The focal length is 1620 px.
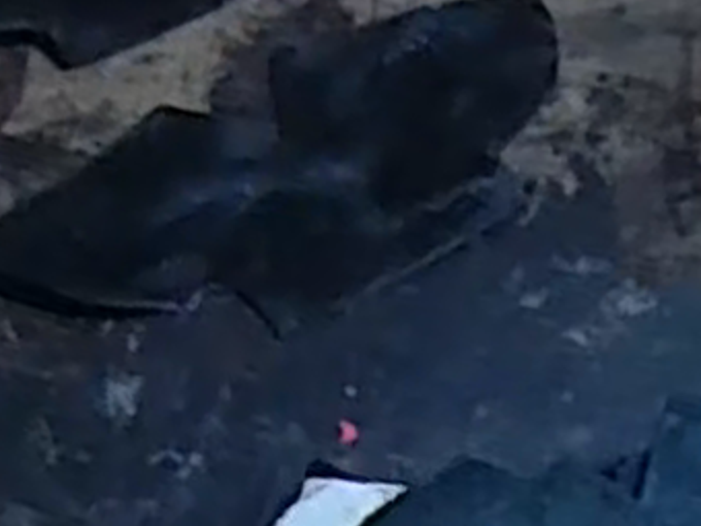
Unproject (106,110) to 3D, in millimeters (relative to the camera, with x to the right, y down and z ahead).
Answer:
(-72, -45, 479)

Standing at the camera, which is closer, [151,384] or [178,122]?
[151,384]

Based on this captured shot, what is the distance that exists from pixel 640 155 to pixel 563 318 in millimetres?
66

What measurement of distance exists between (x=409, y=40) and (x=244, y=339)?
0.423 ft

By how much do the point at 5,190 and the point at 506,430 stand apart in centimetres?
15.9

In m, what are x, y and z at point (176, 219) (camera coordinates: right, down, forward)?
(-0.048, -0.012, 0.445)

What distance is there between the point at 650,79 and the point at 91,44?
167 millimetres

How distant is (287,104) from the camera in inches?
18.87

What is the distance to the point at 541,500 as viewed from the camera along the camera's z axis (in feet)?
0.952

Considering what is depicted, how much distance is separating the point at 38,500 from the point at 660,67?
0.229 metres

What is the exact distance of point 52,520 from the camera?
38.1cm

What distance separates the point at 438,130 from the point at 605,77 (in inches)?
2.18

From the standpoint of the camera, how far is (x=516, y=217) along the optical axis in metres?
0.450

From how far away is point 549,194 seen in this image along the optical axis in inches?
17.94

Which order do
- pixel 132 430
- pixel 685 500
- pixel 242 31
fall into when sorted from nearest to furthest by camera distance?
pixel 685 500 → pixel 132 430 → pixel 242 31

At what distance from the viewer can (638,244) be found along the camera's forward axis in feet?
1.461

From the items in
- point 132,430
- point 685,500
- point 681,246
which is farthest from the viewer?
point 681,246

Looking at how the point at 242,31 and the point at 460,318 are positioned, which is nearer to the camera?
the point at 460,318

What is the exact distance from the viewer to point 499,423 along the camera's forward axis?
0.401 m

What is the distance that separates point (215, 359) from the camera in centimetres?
41.5

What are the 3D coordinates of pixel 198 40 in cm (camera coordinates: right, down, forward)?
(-4.7, -6.8, 50.0)

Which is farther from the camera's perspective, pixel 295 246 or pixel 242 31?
pixel 242 31

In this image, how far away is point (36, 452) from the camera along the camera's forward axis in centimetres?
39.5
